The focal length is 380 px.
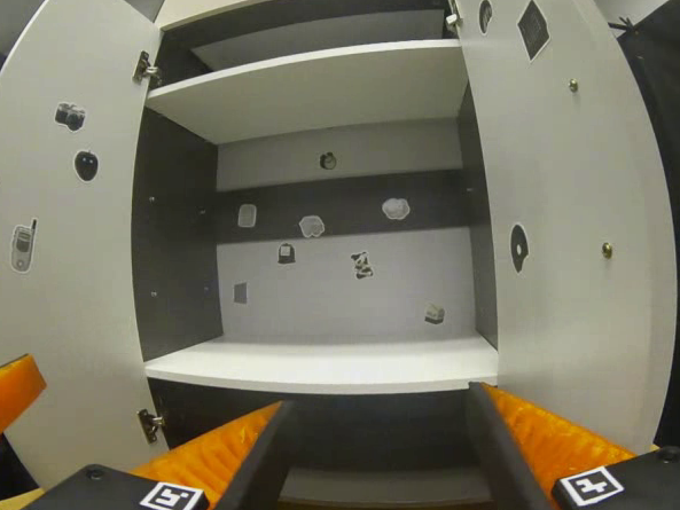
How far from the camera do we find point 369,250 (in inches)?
28.39

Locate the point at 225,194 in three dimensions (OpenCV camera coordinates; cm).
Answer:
(-25.4, -14.9, 77.0)

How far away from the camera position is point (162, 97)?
18.30 inches

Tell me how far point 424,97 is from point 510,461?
0.597m

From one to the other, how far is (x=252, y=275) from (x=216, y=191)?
0.716 ft

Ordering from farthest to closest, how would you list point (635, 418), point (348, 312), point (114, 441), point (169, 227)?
point (348, 312) → point (169, 227) → point (114, 441) → point (635, 418)

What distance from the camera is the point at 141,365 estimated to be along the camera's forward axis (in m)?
0.460

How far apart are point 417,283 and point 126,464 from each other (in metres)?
0.627

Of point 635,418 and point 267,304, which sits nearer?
point 635,418

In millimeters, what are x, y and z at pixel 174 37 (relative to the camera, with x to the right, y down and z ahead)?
(-301, -425, 488)

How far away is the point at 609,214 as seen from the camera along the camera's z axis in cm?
14.6

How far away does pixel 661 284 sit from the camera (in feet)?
0.366

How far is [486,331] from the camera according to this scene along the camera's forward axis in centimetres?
56.6

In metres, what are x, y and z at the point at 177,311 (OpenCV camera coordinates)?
(-0.284, 0.112, 0.588)

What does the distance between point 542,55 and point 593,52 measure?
0.067 meters

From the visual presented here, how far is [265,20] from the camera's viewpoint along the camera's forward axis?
48.3 centimetres

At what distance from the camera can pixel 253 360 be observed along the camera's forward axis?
0.539m

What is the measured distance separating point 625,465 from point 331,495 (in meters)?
0.506

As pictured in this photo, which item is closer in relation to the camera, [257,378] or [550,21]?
[550,21]

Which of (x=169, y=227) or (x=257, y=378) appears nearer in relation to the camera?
(x=257, y=378)

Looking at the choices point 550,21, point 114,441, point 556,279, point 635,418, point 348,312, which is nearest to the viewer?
point 635,418

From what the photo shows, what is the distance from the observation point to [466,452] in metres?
0.508

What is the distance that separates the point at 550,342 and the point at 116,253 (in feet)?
1.650
